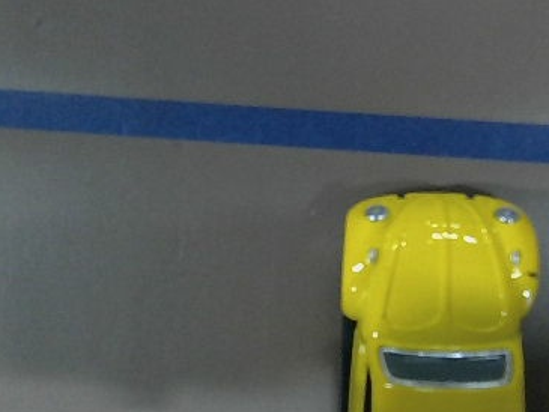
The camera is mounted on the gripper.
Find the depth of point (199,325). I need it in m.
0.192m.
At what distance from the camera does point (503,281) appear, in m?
0.162m.
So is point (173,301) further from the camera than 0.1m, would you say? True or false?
True.
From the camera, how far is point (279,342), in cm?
19.1cm.
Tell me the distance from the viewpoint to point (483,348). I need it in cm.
16.1cm.
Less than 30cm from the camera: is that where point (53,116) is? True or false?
True.
